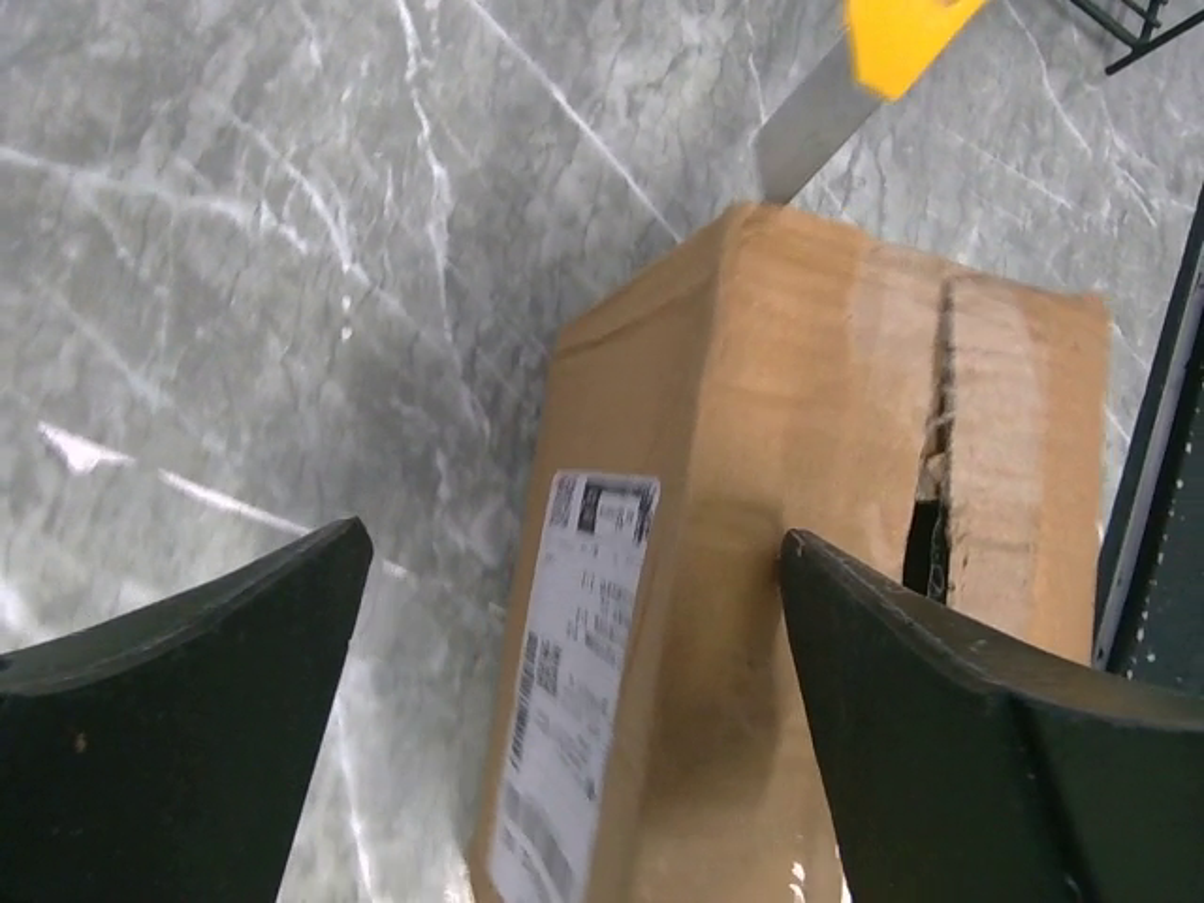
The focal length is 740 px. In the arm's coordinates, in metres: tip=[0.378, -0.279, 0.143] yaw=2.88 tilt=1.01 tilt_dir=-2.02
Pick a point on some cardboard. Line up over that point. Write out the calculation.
Cardboard: pixel (779, 371)
Spot straight below the gripper: (484, 537)
Gap right in the picture ~ 0.041 m
Gap up in the picture ~ 0.036 m
Picture right, in the arm's axes = (cos(yaw), sin(yaw)) = (cos(2.88), sin(2.88)) = (-0.966, 0.259)
Picture up, in the arm's axes = (-sin(yaw), cos(yaw)) = (-0.259, -0.966)
Move = gap right * picture right + gap up * picture up = 0.041 * (-0.966, 0.259) + 0.036 * (-0.259, -0.966) = (-0.049, -0.024) m
New position = tip + move = (0.378, -0.279) + (-0.049, -0.024) = (0.329, -0.303) m
Length of the move = sqrt((-0.049)**2 + (-0.024)**2) = 0.055 m
Lined up already (within 0.02 m)? 0.055 >= 0.02, so no
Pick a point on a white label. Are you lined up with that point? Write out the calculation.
White label: pixel (599, 512)
Spot straight below the gripper: (484, 537)
Gap right in the picture ~ 0.016 m
Gap up in the picture ~ 0.007 m
Picture right, in the arm's axes = (cos(yaw), sin(yaw)) = (cos(2.88), sin(2.88)) = (-0.966, 0.259)
Picture up, in the arm's axes = (-sin(yaw), cos(yaw)) = (-0.259, -0.966)
Move = gap right * picture right + gap up * picture up = 0.016 * (-0.966, 0.259) + 0.007 * (-0.259, -0.966) = (-0.017, -0.003) m
New position = tip + move = (0.378, -0.279) + (-0.017, -0.003) = (0.361, -0.282) m
Length of the move = sqrt((-0.017)**2 + (-0.003)**2) = 0.017 m
Lined up (within 0.02 m)? 0.017 < 0.02, so yes
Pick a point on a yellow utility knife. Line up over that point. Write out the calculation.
Yellow utility knife: pixel (892, 38)
Spot straight below the gripper: (484, 537)
Gap right in the picture ~ 0.050 m
Gap up in the picture ~ 0.093 m
Picture right, in the arm's axes = (cos(yaw), sin(yaw)) = (cos(2.88), sin(2.88)) = (-0.966, 0.259)
Picture up, in the arm's axes = (-sin(yaw), cos(yaw)) = (-0.259, -0.966)
Move = gap right * picture right + gap up * picture up = 0.050 * (-0.966, 0.259) + 0.093 * (-0.259, -0.966) = (-0.072, -0.077) m
New position = tip + move = (0.378, -0.279) + (-0.072, -0.077) = (0.306, -0.356) m
Length of the move = sqrt((-0.072)**2 + (-0.077)**2) = 0.105 m
Lined up already (within 0.02 m)? 0.105 >= 0.02, so no
